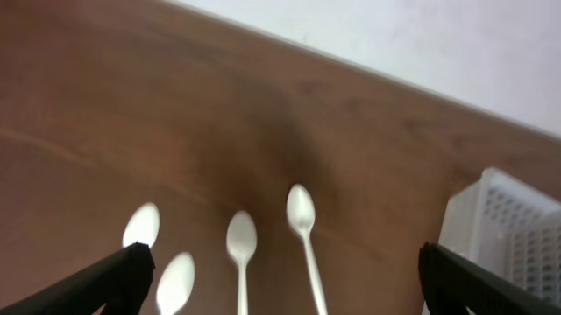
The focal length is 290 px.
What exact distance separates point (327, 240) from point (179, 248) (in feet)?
0.619

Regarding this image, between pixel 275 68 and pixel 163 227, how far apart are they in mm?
324

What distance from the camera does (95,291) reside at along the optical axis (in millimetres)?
68

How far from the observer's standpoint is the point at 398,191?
1.440 ft

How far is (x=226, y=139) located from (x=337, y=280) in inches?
9.72

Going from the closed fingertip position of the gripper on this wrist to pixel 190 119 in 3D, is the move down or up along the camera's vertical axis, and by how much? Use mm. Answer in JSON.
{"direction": "up", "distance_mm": 92}

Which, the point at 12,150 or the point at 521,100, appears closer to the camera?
the point at 12,150

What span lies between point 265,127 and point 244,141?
1.64 inches

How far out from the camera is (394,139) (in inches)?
19.12

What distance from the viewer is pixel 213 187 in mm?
385

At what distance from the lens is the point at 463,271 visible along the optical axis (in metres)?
0.073

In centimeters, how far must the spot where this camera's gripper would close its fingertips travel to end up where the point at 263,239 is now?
28.1

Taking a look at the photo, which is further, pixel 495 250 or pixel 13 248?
pixel 495 250

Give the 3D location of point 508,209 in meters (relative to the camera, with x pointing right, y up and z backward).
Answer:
(0.316, -0.072, -0.393)

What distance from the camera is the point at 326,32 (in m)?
0.509

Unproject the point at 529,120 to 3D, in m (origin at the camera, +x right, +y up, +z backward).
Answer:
(0.487, 0.075, -0.556)

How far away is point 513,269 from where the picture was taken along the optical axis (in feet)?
1.294

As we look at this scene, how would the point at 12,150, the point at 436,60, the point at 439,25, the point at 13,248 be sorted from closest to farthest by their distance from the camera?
1. the point at 13,248
2. the point at 12,150
3. the point at 439,25
4. the point at 436,60

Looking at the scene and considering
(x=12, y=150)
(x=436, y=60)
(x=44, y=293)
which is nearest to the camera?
(x=44, y=293)

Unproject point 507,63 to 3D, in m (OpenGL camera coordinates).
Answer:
(0.375, 0.159, -0.470)

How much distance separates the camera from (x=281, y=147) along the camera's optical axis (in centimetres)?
43.6

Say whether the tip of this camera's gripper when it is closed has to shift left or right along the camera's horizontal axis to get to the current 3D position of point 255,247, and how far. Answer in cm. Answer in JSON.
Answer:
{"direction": "left", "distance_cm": 3.3}

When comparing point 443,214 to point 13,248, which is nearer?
point 13,248

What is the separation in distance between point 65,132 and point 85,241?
15.9 cm

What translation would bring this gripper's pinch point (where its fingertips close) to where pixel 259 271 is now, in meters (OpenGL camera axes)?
(-0.027, -0.105, -0.251)

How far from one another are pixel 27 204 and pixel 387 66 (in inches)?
22.98

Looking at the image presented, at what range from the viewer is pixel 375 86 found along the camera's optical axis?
53.9 cm
